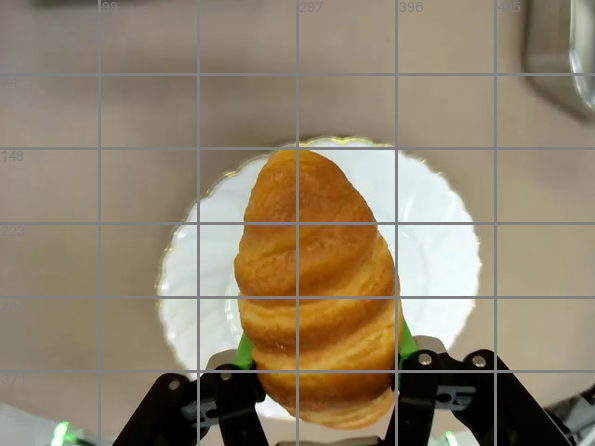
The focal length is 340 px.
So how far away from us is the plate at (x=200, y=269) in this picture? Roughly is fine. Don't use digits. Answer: Twenty centimetres.
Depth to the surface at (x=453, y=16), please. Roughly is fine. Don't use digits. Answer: Sixteen centimetres.
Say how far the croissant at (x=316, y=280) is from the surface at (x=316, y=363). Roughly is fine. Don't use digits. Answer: Three centimetres.
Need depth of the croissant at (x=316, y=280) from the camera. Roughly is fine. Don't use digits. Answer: Nine centimetres.
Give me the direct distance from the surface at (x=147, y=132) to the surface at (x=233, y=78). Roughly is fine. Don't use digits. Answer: Six centimetres.
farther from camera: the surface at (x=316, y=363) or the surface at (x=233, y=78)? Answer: The surface at (x=233, y=78).
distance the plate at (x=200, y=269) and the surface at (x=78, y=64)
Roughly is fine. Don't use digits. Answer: Fourteen centimetres.
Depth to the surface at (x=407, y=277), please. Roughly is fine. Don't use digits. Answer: Twenty-two centimetres.
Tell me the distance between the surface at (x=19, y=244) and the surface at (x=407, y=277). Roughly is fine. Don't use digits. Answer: Twenty-eight centimetres.
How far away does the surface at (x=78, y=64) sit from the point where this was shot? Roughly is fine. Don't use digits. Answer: Fifteen centimetres.
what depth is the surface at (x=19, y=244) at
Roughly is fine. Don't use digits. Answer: Eighteen centimetres.
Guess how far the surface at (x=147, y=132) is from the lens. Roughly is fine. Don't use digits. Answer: Seventeen centimetres.
